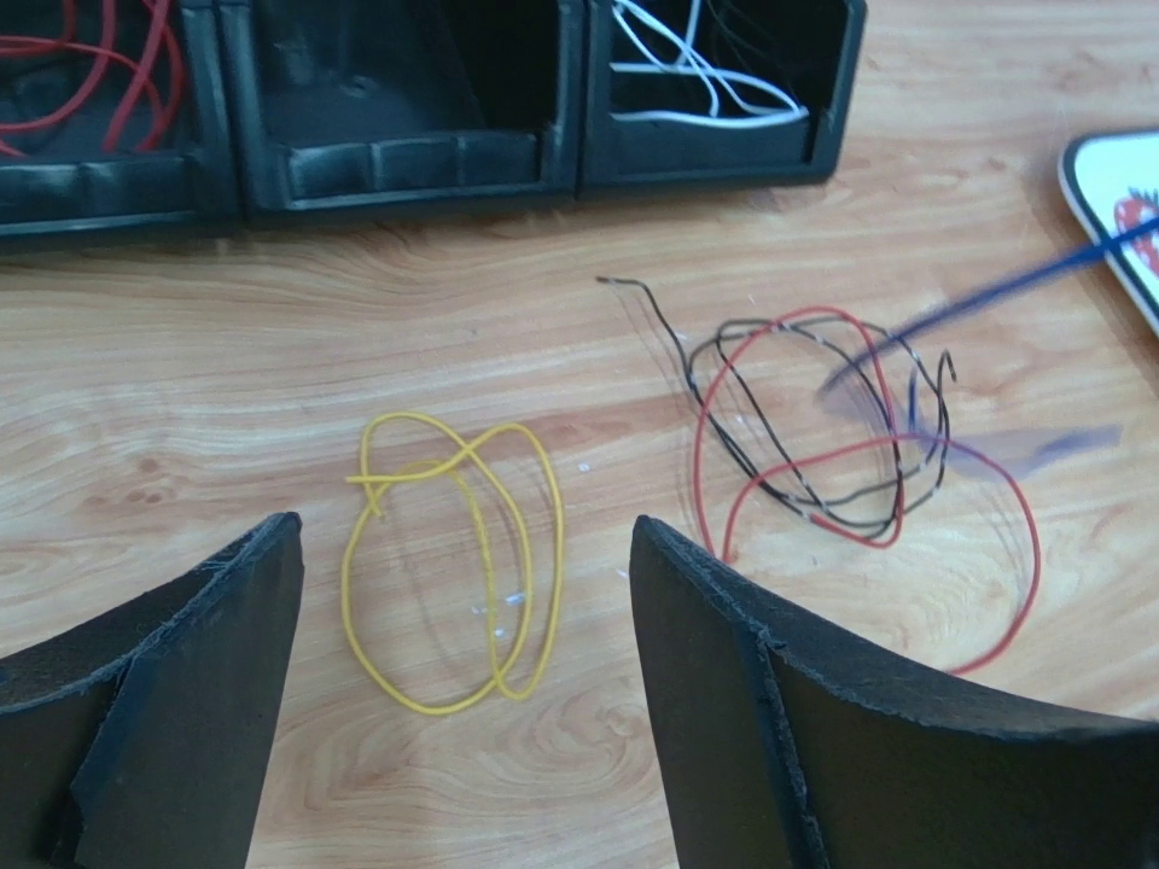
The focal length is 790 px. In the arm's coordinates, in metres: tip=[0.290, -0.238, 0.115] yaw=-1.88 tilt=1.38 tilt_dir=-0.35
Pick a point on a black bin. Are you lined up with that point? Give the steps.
Black bin: at (406, 98)
Spot straight below the gripper: (400, 662)
Gap right in the image ≈ -0.012 m
Gap up in the image ≈ 0.234 m
Image right, in the arm's axes = (cos(yaw), sin(yaw)) = (cos(-1.88), sin(-1.88)) = (-0.304, -0.953)
Image up, in the arm's axes = (-sin(yaw), cos(yaw)) = (0.953, -0.304)
Move = gap right × image right + gap up × image up = -0.012 × (-0.304, -0.953) + 0.234 × (0.953, -0.304) = (0.227, -0.060) m
Target = tip + move = (0.290, -0.238) + (0.227, -0.060) = (0.517, -0.298) m
Distance to move = √(0.227² + (-0.060)²) = 0.235 m
Lined up (within 0.02 m)? 0.235 ≥ 0.02, so no
